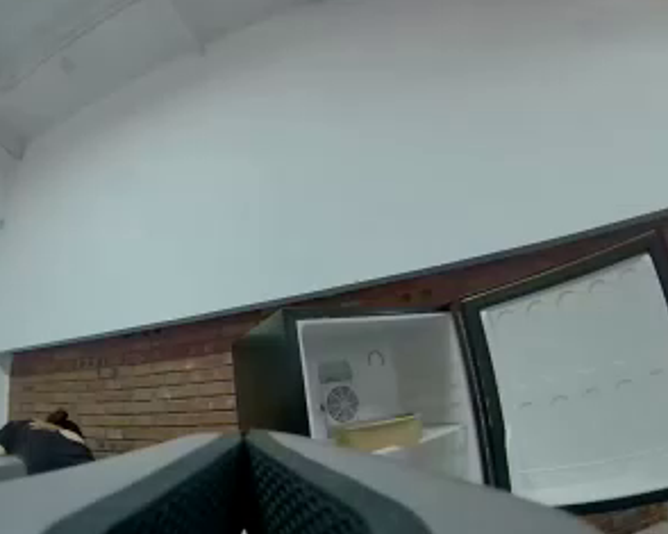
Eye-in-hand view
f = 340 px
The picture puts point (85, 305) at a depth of 1.41 metres.
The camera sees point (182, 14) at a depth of 1.62 metres.
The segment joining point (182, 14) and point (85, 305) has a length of 1.78 metres.
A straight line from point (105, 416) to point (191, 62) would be 2.10 metres long.
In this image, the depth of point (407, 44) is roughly 1.53 metres.
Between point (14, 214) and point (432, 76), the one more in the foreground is point (432, 76).
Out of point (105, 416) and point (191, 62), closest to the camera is point (105, 416).
